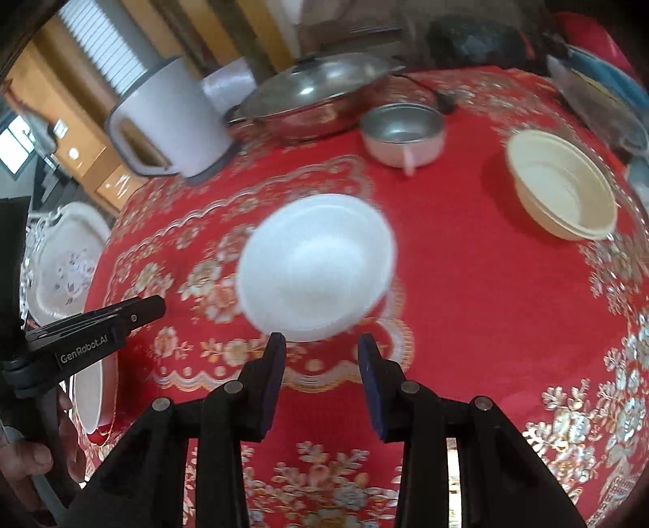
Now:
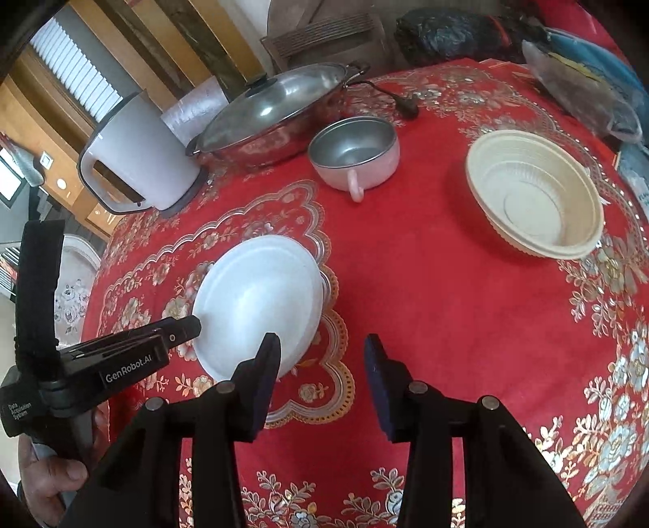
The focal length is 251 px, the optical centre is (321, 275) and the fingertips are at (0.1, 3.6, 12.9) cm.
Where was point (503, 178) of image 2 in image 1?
[533, 172]
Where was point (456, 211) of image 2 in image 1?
[494, 196]
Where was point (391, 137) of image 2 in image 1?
[439, 124]
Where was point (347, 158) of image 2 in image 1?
[399, 137]
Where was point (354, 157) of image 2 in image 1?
[406, 137]
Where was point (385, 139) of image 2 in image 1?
[434, 126]
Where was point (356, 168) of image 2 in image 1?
[411, 145]
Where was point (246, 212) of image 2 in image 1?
[289, 180]
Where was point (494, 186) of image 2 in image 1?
[526, 178]
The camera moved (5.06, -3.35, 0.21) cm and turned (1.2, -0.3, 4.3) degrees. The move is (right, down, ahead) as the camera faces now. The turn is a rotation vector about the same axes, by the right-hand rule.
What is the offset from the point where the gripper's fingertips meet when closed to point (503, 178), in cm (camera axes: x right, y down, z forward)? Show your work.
In image 1: (533, 172)
Lens distortion: too large to triangulate
Depth ≈ 19.7 cm
Right of the camera ≈ 19.0 cm
Down from the camera ≈ -10.2 cm
From the fingertips = (right, down, depth) - fingertips = (19.0, -10.2, 19.7) - (0.1, 3.6, 12.9) = (18.9, -13.8, 6.8) cm
Is that point where the fingertips would close? no
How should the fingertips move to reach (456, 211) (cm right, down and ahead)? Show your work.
In image 1: (494, 196)
Lens distortion: too large to triangulate
Depth ≈ 21.2 cm
Right of the camera ≈ 13.1 cm
Down from the camera ≈ -6.2 cm
From the fingertips = (right, down, depth) - fingertips = (13.1, -6.2, 21.2) - (0.1, 3.6, 12.9) = (13.0, -9.8, 8.3) cm
Is that point where the fingertips would close? no
